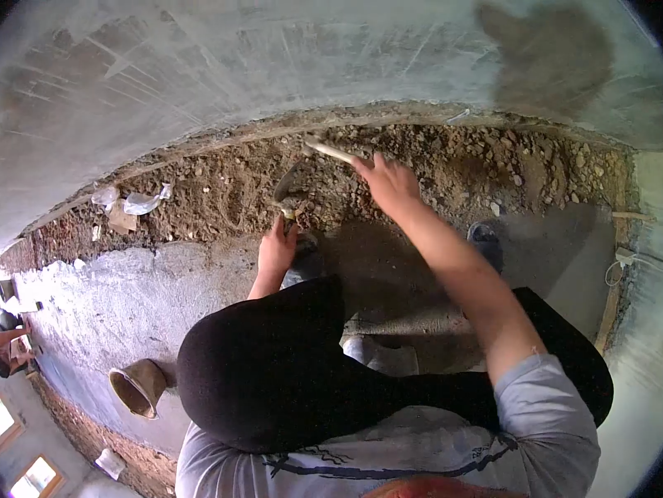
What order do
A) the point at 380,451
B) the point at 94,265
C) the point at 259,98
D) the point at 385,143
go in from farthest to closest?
1. the point at 94,265
2. the point at 385,143
3. the point at 259,98
4. the point at 380,451

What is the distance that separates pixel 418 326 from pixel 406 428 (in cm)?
48.1

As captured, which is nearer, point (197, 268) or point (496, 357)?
point (496, 357)

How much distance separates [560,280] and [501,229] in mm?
383

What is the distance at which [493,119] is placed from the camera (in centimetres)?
54.5

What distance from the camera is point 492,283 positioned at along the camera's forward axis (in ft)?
1.097

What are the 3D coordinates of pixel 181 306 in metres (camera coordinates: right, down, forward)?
(-0.491, 0.190, 0.720)

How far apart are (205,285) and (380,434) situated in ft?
2.118

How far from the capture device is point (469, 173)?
63.3 centimetres

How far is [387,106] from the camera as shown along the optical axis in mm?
528

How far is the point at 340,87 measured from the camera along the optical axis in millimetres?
394

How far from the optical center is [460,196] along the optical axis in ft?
2.141

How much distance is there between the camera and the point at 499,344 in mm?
283

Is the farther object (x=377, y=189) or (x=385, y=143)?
(x=385, y=143)

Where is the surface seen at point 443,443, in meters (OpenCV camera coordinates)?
(0.132, 0.224, 0.211)

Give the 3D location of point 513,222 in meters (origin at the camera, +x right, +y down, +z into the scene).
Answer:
(0.565, -0.083, 0.646)

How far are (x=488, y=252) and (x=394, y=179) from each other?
0.404 m

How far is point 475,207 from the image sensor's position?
2.142 feet

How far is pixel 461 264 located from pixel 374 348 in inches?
16.16

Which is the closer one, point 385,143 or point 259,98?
point 259,98

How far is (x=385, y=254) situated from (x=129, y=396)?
45.09 inches

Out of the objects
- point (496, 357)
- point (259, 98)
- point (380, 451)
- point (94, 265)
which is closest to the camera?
point (380, 451)

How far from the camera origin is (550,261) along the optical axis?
2.094ft
